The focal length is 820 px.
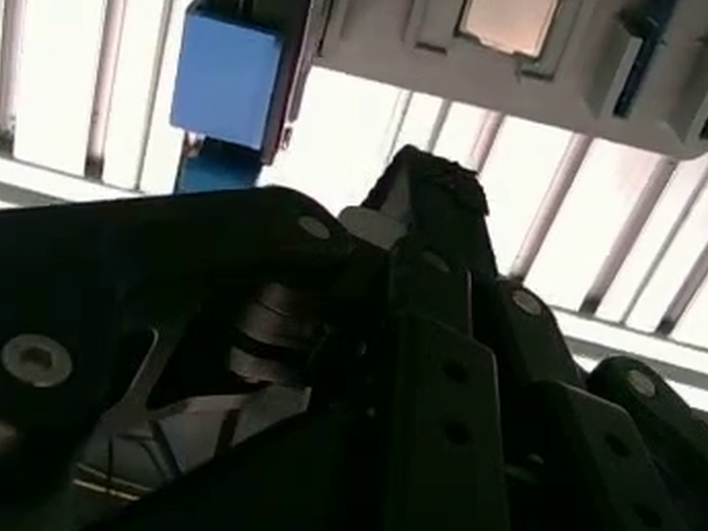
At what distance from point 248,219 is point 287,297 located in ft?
0.038

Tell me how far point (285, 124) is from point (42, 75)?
0.205 metres

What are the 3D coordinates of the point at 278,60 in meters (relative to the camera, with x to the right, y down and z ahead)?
(-0.015, -0.042, 0.169)

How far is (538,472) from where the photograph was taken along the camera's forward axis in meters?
0.097

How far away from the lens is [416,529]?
2.74 inches

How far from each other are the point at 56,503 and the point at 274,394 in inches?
1.62

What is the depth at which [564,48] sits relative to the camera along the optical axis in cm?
30.6

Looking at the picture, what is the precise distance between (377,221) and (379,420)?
0.056 meters

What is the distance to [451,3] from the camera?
0.988ft

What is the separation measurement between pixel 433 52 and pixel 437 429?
0.247 meters

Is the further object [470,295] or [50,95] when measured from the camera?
[50,95]

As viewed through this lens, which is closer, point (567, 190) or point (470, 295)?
point (470, 295)

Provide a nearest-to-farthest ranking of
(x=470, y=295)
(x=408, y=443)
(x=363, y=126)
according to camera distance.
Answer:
1. (x=408, y=443)
2. (x=470, y=295)
3. (x=363, y=126)

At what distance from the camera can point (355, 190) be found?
1.197ft

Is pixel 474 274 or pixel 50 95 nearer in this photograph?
pixel 474 274

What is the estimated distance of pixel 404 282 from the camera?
11.1cm

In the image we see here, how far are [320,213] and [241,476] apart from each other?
1.88 inches

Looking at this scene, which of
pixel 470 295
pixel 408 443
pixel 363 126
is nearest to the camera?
pixel 408 443

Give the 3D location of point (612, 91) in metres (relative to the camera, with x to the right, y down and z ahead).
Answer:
(0.097, -0.065, 0.301)

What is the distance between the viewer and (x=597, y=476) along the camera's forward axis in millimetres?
87

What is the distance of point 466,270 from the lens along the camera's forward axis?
12.6cm

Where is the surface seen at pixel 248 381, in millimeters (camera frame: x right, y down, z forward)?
(-14, 16, 111)

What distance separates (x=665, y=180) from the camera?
356 millimetres
